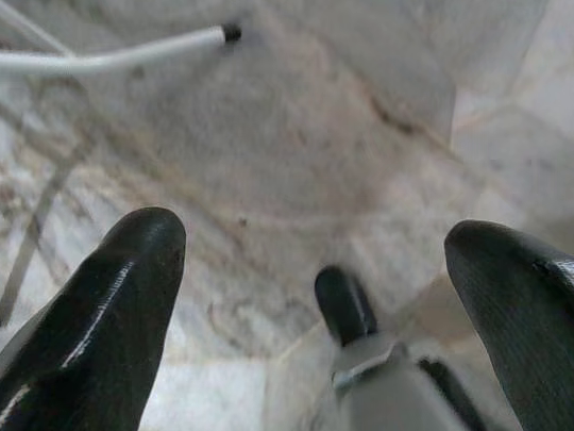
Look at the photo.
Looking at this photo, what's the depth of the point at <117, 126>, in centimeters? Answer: 67.3 centimeters.
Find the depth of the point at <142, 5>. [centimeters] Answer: 68.3 centimeters.
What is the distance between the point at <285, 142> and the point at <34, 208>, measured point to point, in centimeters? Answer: 41.0 centimeters.
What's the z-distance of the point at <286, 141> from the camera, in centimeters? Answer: 64.7 centimeters.
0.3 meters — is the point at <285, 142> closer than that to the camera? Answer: No.
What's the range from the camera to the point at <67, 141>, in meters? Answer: 0.683 meters.
